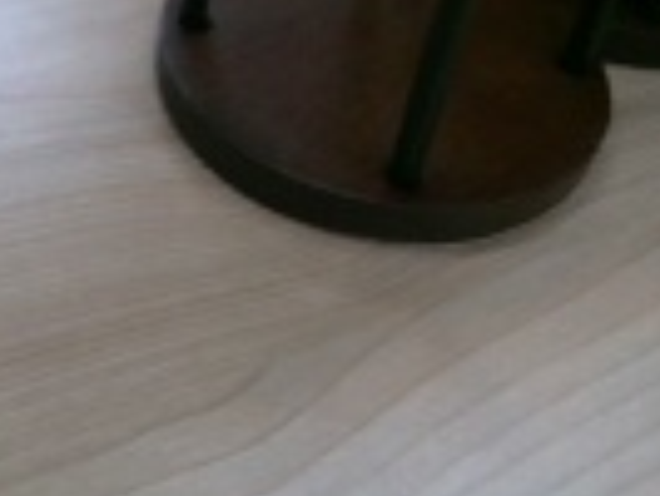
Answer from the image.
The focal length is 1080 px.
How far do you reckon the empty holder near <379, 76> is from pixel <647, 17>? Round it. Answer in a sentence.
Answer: The direct distance between the empty holder near <379, 76> and pixel <647, 17> works out to 3 inches.
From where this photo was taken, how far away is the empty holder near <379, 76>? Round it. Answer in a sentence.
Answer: The range from the camera to the empty holder near <379, 76> is 10 inches.
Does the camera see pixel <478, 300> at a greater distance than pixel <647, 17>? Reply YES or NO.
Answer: NO
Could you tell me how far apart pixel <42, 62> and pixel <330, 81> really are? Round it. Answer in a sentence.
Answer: The distance separating pixel <42, 62> and pixel <330, 81> is roughly 3 inches.
